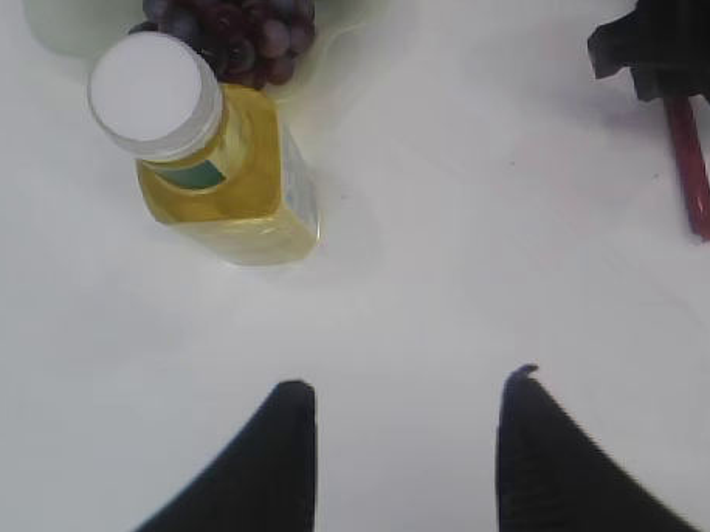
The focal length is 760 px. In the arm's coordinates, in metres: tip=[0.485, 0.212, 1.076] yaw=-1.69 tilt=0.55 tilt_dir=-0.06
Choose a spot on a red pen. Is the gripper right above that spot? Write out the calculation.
Red pen: at (681, 120)
Spot straight below the gripper: (415, 391)
Offset right in the image ≈ 0.151 m
Offset up in the image ≈ 0.154 m
Image right, in the arm's axes = (cos(yaw), sin(yaw)) = (cos(-1.69), sin(-1.69)) = (-0.119, -0.993)
Image up, in the arm's axes = (-sin(yaw), cos(yaw)) = (0.993, -0.119)
Move = offset right × image right + offset up × image up = 0.151 × (-0.119, -0.993) + 0.154 × (0.993, -0.119) = (0.135, -0.168) m
Goal = tip + move = (0.485, 0.212) + (0.135, -0.168) = (0.620, 0.044) m
Length of the move = √(0.135² + (-0.168)²) = 0.216 m
Lined up (within 0.02 m)? 0.216 ≥ 0.02, so no
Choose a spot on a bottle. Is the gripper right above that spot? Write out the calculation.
Bottle: at (220, 166)
Spot straight below the gripper: (415, 391)
Offset right in the image ≈ -0.074 m
Offset up in the image ≈ 0.086 m
Image right, in the arm's axes = (cos(yaw), sin(yaw)) = (cos(-1.69), sin(-1.69)) = (-0.119, -0.993)
Image up, in the arm's axes = (-sin(yaw), cos(yaw)) = (0.993, -0.119)
Move = offset right × image right + offset up × image up = -0.074 × (-0.119, -0.993) + 0.086 × (0.993, -0.119) = (0.094, 0.063) m
Goal = tip + move = (0.485, 0.212) + (0.094, 0.063) = (0.579, 0.275) m
Length of the move = √(0.094² + 0.063²) = 0.113 m
Lined up (within 0.02 m)? 0.113 ≥ 0.02, so no
